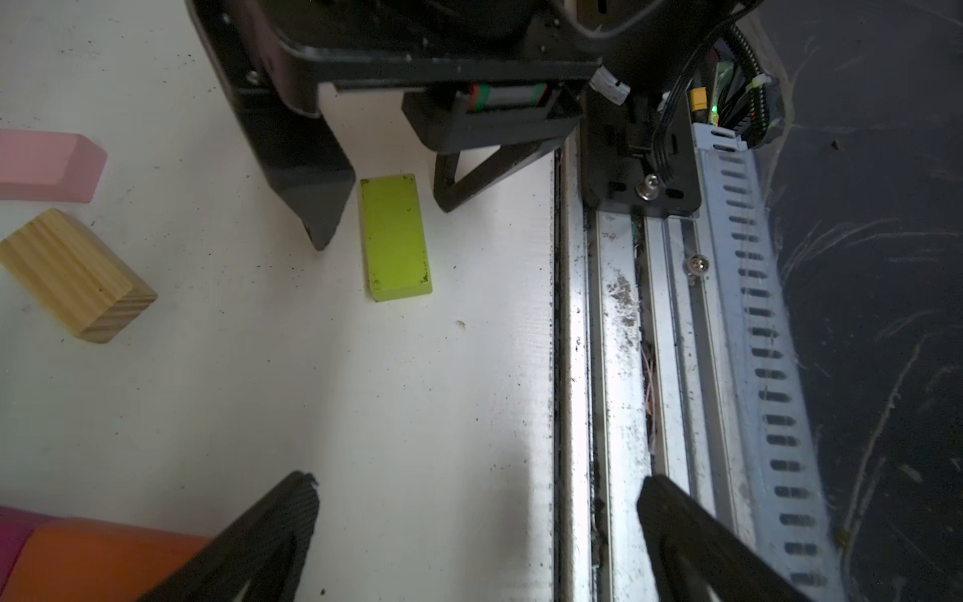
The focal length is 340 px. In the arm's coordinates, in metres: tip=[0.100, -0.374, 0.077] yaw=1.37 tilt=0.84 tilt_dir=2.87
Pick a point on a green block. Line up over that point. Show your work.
Green block: at (396, 254)
Spot straight below the gripper: (468, 469)
Offset right in the picture ≈ -0.038 m
Offset up in the picture ≈ 0.091 m
Picture right, in the arm's axes = (cos(yaw), sin(yaw)) = (cos(1.37), sin(1.37)) = (0.199, 0.980)
Picture up, in the arm's axes = (-sin(yaw), cos(yaw)) = (-0.980, 0.199)
Move = offset right * picture right + offset up * picture up = -0.038 * (0.199, 0.980) + 0.091 * (-0.980, 0.199) = (-0.097, -0.019) m
Goal = tip + move = (0.100, -0.374) + (-0.097, -0.019) = (0.003, -0.393) m
Length of the move = sqrt((-0.097)^2 + (-0.019)^2) = 0.099 m
Lined up before the move (within 0.02 m)? 0.099 >= 0.02, so no
